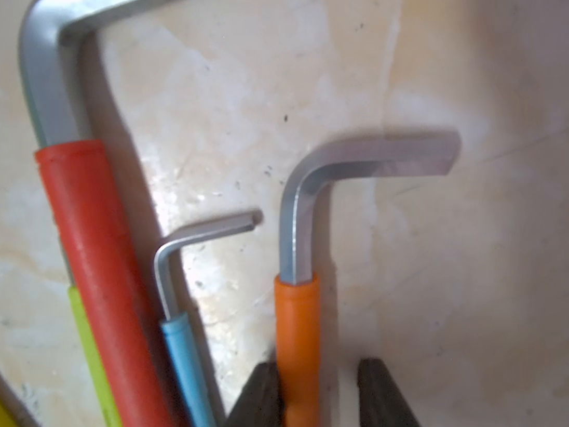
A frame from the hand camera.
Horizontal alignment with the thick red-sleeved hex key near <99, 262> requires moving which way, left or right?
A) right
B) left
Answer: B) left
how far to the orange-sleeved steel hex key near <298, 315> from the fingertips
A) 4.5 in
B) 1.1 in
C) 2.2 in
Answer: B) 1.1 in
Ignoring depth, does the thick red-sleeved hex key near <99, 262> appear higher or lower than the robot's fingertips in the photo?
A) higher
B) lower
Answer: A) higher
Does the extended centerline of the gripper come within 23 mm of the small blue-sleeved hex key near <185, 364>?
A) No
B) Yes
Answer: A) No
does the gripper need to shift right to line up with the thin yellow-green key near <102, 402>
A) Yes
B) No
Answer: B) No
